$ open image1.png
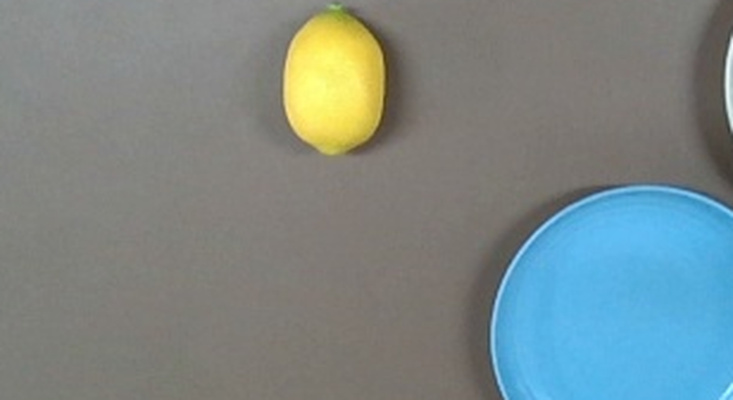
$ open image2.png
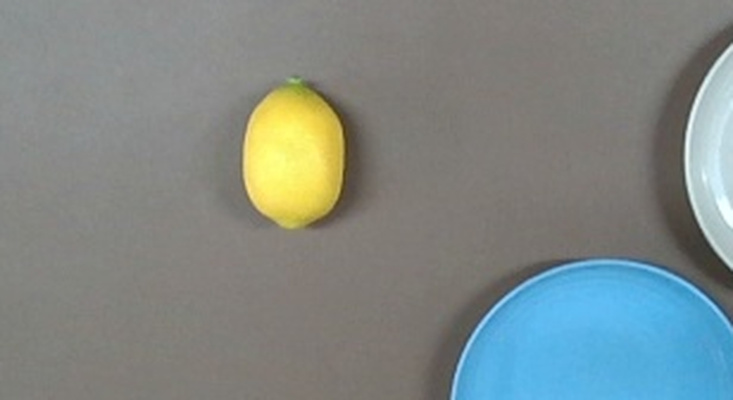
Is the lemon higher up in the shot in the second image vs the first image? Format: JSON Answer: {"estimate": "no"}
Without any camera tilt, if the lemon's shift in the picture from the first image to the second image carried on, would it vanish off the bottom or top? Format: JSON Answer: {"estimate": "bottom"}
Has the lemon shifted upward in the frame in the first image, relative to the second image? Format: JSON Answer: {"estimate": "yes"}
